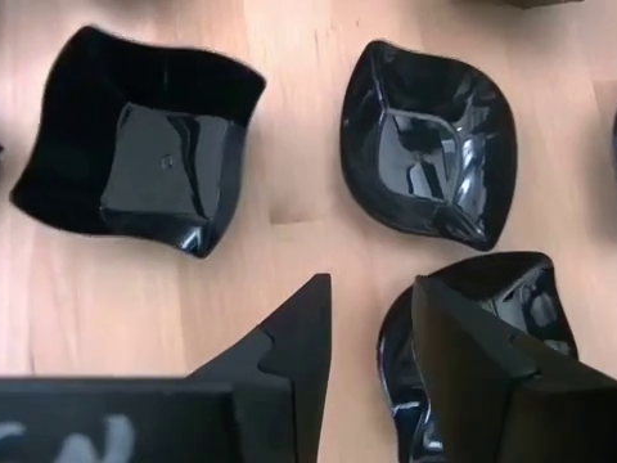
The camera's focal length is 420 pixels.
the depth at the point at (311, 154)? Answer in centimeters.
21.3
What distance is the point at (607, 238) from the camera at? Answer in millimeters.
209
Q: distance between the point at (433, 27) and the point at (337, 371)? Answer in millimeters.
189
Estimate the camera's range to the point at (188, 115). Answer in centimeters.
20.9
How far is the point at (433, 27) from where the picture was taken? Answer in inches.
8.9
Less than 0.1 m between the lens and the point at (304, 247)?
Nope
